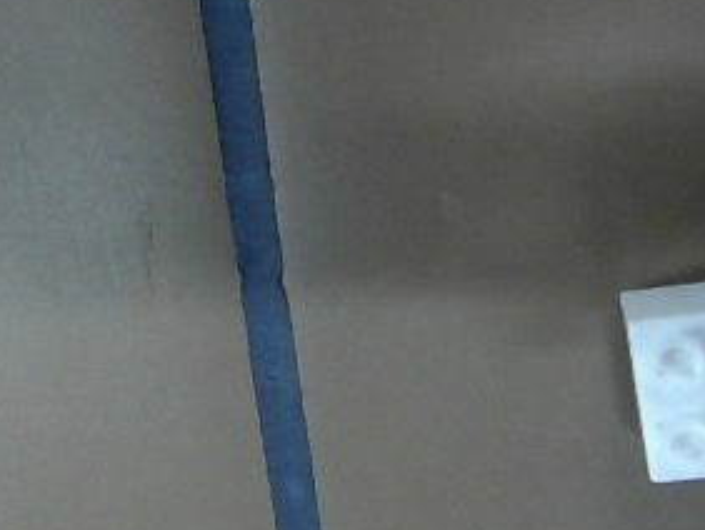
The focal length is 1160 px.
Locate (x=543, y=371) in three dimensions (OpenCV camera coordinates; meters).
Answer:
(0.039, 0.021, 0.239)

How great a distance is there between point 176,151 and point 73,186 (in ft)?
0.080

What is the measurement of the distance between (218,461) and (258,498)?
0.47 inches

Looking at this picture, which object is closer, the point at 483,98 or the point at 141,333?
the point at 483,98

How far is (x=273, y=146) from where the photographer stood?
0.235 metres

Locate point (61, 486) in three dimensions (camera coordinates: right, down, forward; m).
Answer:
(-0.066, 0.050, 0.264)

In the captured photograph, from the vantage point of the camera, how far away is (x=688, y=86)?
21.8cm

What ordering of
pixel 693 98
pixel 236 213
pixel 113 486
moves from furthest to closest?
pixel 113 486, pixel 236 213, pixel 693 98

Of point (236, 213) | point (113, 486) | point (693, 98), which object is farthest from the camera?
point (113, 486)

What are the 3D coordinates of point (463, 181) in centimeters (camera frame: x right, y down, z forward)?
(2.2, -1.7, 23.0)

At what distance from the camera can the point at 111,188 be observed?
24.3 centimetres

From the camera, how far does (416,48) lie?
225 millimetres

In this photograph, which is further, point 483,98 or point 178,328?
point 178,328

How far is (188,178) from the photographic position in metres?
0.239

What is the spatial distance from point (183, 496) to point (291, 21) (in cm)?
10.8

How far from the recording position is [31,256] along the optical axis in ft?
0.818

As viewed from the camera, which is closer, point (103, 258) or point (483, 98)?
point (483, 98)

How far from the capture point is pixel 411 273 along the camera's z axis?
0.779ft

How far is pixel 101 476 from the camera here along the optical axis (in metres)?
0.261

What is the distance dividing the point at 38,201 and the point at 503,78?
101 mm

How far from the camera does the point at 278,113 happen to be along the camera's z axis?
233 millimetres

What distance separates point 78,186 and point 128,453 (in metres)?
0.061
